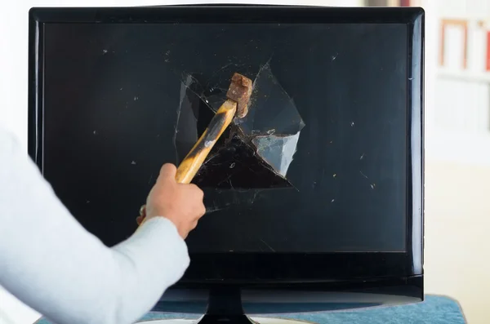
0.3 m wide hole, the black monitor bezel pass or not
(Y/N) N
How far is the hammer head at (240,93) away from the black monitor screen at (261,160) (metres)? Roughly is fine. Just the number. 0.1
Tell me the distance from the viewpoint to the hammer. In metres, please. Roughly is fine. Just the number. 1.5
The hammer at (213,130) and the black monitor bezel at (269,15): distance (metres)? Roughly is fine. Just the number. 0.2
